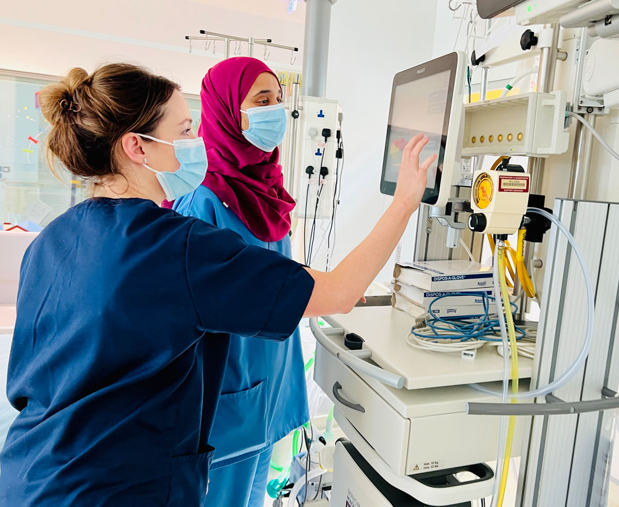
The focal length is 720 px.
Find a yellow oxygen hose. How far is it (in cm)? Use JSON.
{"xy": [513, 373], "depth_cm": 153.5}
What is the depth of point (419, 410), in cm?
145.2
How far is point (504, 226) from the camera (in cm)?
151.1
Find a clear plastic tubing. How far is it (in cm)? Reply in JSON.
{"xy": [588, 334], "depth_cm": 146.1}
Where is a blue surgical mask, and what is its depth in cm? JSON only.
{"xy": [186, 169], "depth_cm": 156.7}
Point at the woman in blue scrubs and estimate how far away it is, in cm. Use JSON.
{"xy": [260, 224], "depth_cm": 190.9}
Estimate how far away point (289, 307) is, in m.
1.41
